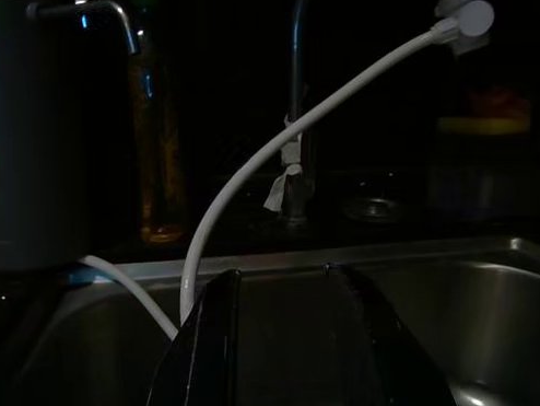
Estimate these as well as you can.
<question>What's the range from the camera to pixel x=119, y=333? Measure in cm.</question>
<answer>41.9 centimeters.</answer>
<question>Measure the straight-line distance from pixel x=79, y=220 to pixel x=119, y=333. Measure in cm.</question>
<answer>11.8 centimeters.</answer>
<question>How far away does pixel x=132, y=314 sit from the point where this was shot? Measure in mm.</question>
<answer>429 millimeters.</answer>
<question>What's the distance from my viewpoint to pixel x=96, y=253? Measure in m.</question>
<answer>0.452 meters.</answer>
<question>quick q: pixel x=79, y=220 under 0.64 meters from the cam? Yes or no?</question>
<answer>Yes.</answer>
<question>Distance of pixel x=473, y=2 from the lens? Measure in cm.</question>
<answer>38.4 centimeters.</answer>
